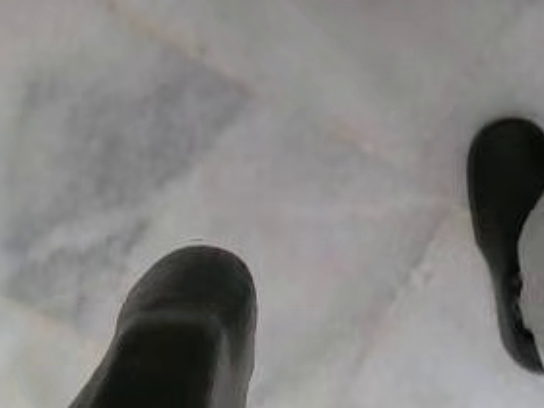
Query: how far away is the spot at pixel (368,306) from the camera in this shot
Report lengths in m. Roughly is fine. Leave out the unit.
Result: 0.65
Query: Find out if the spot at pixel (480,74) is farther than 1 m from the camera
(Y/N)
Result: N
Query: How far does the spot at pixel (272,144) lie from the point of view of this shot, in m? Roughly is fine. Leave out the unit.
Result: 0.64
Query: Camera distance of the spot at pixel (238,214), in m? Roughly is fine. Leave out the unit.
Result: 0.66
